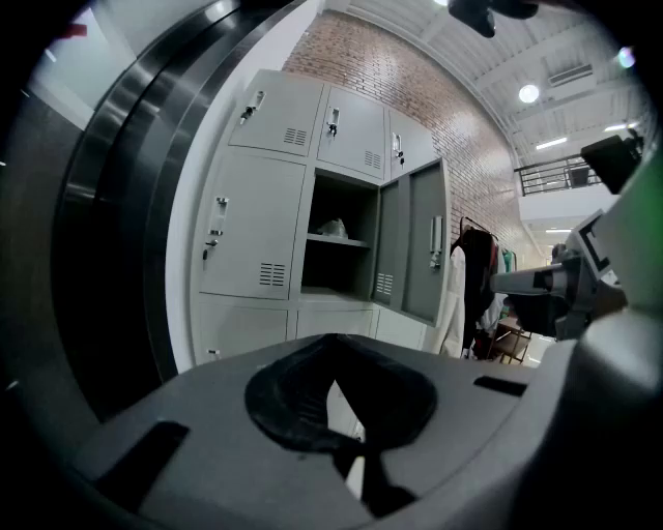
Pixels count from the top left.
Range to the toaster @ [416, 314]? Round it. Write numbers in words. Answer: Not in the image
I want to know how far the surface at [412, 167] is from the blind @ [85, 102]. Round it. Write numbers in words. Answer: No blind in this image
Is a wide panel in the frame? Answer: Yes
